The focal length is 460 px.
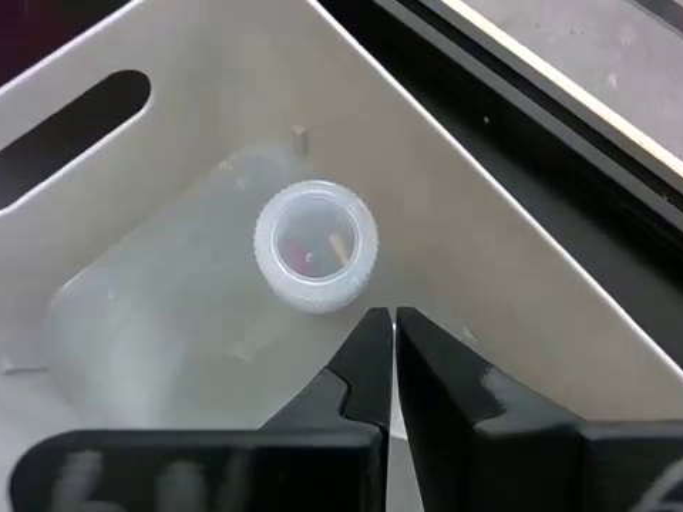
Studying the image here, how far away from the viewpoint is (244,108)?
157mm

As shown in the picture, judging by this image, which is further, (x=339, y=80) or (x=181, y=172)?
(x=181, y=172)

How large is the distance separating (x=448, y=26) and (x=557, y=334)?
0.464ft

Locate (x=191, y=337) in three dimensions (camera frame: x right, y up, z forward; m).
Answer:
(-0.055, -0.030, 0.172)

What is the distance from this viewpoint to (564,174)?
7.47 inches

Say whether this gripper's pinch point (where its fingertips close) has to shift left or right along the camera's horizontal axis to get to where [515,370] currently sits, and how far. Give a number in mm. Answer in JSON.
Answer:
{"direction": "right", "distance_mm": 48}

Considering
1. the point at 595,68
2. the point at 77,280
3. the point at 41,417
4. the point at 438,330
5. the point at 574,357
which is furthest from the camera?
the point at 595,68

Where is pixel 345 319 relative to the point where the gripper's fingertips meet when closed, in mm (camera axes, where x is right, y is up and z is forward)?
(-13, -6, 66)

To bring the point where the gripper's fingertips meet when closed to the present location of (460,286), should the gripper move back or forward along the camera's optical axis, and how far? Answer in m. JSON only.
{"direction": "forward", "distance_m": 0.048}

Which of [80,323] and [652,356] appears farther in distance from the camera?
[80,323]

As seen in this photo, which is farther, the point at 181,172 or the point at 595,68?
the point at 595,68

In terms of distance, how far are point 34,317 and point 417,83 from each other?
0.176m

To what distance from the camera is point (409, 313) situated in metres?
0.101

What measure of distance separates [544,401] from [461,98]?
0.163 metres

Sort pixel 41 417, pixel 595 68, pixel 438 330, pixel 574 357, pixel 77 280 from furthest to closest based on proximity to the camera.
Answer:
1. pixel 595 68
2. pixel 77 280
3. pixel 41 417
4. pixel 574 357
5. pixel 438 330

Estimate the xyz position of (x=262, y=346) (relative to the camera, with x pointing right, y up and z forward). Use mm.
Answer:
(-29, -33, 173)

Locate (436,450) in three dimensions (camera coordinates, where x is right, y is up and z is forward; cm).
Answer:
(1.5, -3.1, 7.3)

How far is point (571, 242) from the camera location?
0.603 ft

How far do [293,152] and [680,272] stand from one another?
0.536 feet

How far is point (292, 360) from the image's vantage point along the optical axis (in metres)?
0.172

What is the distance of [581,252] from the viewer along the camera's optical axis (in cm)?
18.3

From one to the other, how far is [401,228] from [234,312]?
70mm

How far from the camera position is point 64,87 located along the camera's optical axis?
112mm

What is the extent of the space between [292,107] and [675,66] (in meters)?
1.045

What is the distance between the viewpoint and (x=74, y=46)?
10.8cm

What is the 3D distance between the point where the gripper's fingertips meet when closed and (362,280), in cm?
1.8

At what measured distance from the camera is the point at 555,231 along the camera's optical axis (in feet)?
0.606
